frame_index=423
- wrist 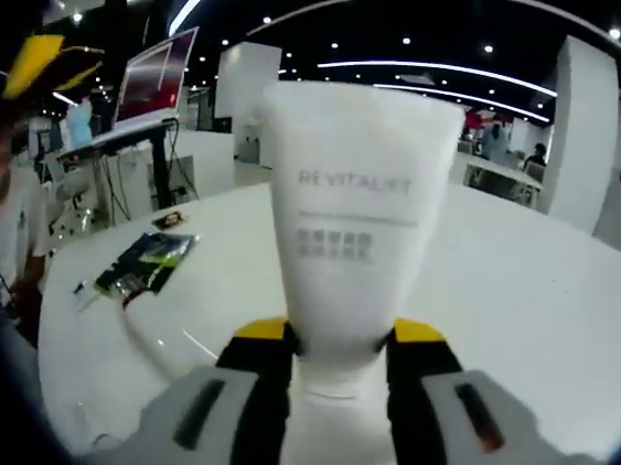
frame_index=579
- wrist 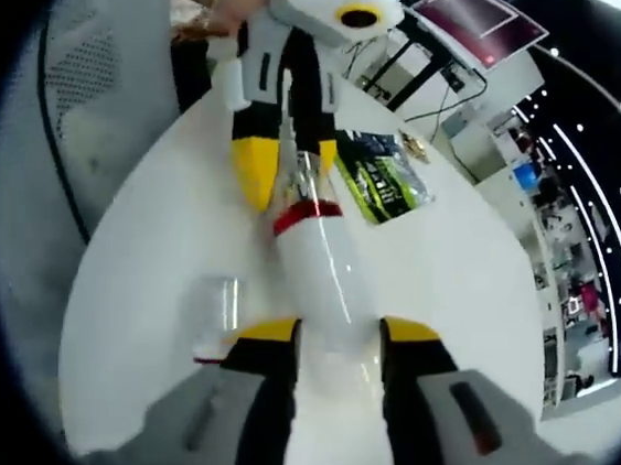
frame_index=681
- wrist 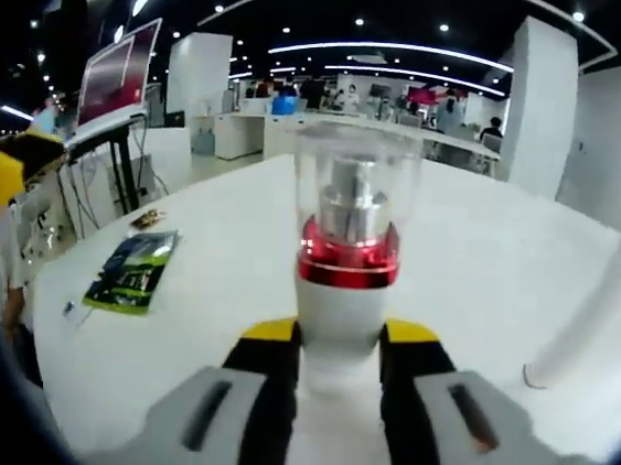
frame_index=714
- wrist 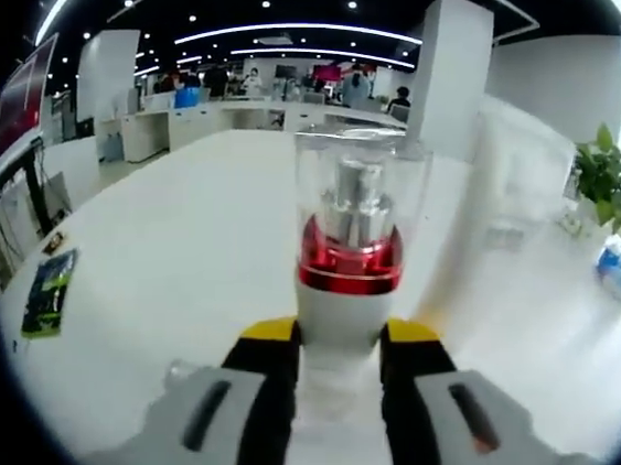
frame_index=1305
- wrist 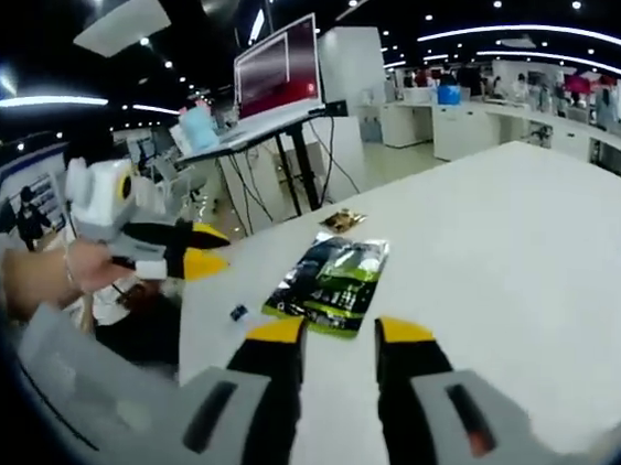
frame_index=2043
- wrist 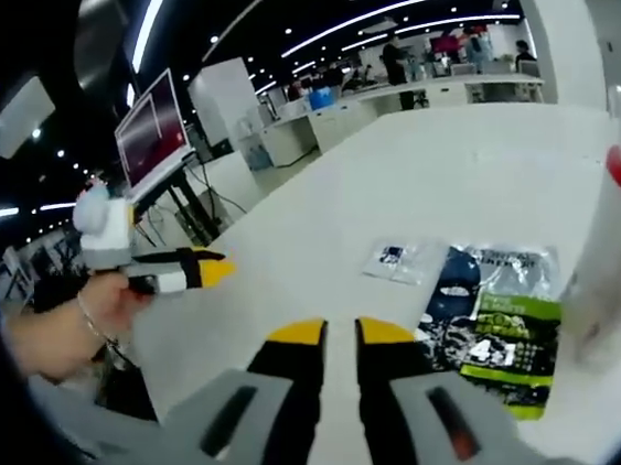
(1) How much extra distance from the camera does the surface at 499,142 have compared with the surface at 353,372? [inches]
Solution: 7
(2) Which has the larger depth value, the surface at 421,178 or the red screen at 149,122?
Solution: red screen at 149,122
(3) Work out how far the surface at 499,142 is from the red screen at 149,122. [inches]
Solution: 34
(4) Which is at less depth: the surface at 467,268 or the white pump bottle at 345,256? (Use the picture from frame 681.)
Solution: white pump bottle at 345,256
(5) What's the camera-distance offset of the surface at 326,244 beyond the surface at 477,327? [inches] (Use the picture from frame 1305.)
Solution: 7
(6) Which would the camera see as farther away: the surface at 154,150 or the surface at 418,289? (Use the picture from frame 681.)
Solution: surface at 154,150
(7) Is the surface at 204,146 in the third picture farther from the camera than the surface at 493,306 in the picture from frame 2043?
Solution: Yes.
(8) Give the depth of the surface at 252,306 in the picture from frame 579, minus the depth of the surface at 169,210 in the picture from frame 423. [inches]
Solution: -12
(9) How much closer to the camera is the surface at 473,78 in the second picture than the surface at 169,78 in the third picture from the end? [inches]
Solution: 127
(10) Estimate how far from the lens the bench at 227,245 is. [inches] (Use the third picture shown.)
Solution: 11
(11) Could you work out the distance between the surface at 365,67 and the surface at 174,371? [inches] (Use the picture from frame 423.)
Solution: 238
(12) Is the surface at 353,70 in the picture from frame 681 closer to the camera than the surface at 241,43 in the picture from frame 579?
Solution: No.
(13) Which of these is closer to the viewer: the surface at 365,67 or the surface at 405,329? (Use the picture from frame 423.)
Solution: surface at 405,329
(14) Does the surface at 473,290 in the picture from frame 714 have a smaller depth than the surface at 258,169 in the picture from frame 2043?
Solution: Yes.
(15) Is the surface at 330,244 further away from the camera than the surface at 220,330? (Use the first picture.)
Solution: No.
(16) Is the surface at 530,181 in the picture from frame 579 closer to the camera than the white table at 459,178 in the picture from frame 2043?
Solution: No.
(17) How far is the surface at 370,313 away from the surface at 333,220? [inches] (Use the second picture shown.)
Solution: 2
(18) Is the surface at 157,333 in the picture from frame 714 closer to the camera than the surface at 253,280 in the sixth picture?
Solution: Yes.
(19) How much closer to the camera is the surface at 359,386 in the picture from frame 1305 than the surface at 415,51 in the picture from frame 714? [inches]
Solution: 133
